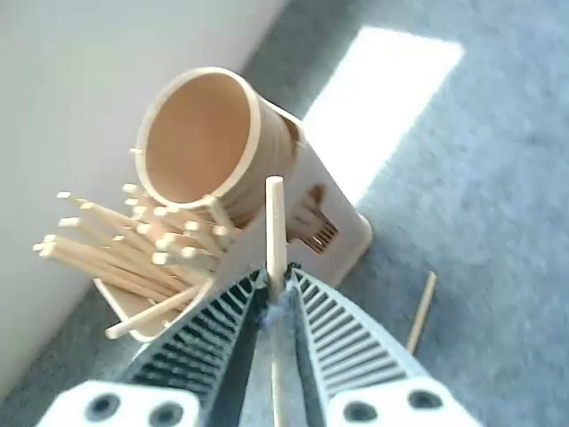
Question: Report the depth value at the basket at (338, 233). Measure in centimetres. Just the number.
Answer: 30.1

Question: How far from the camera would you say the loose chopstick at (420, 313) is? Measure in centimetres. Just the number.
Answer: 30.8

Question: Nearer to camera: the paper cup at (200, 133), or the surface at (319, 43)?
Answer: paper cup at (200, 133)

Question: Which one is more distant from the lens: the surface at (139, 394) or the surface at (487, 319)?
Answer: surface at (487, 319)

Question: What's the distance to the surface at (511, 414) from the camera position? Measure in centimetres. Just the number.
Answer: 26.5

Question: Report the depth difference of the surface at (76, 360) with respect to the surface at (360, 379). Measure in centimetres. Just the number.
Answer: 34.9

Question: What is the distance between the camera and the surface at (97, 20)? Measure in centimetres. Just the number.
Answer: 33.3

